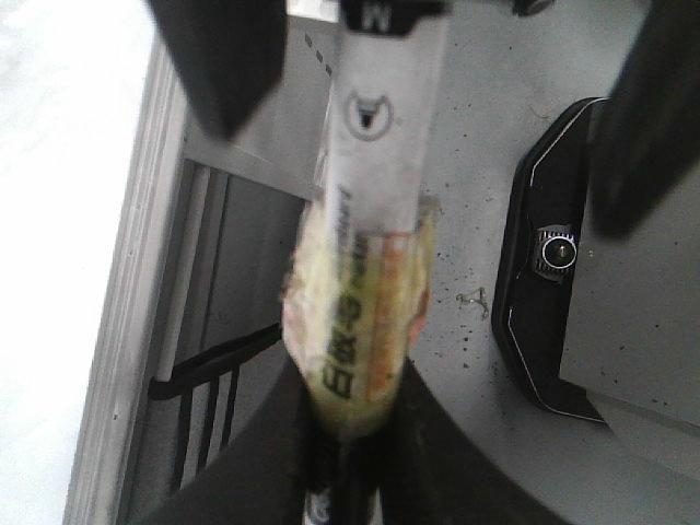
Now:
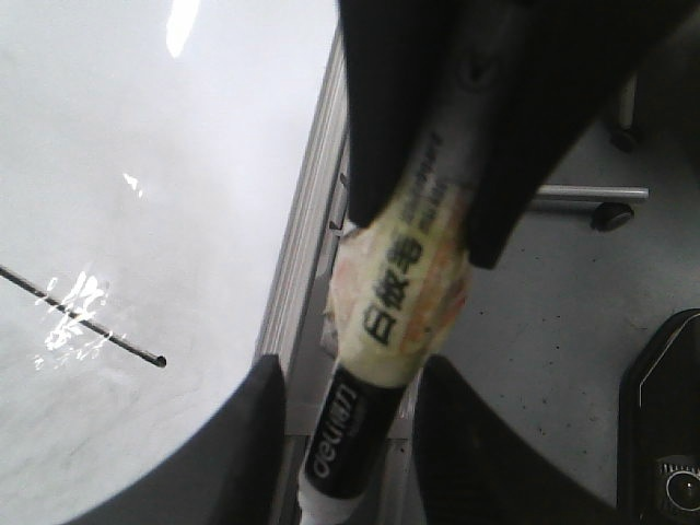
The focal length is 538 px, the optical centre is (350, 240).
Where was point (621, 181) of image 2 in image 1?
out of view
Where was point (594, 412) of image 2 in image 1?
[489, 194]
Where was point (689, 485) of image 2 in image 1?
[562, 247]
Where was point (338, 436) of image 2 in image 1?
moved
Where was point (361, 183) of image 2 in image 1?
moved
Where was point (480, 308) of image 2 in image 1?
hidden
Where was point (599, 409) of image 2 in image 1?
[495, 191]
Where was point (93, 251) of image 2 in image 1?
out of view
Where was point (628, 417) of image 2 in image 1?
[519, 196]
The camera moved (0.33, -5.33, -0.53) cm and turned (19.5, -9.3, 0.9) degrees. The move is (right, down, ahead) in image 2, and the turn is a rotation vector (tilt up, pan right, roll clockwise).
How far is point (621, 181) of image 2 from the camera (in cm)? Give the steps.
Same point in image 1: out of view, so can't triangulate
Depth ≈ 108.1 cm
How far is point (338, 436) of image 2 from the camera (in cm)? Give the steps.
Same point in image 1: it moved, so can't triangulate
Depth ≈ 10.7 cm
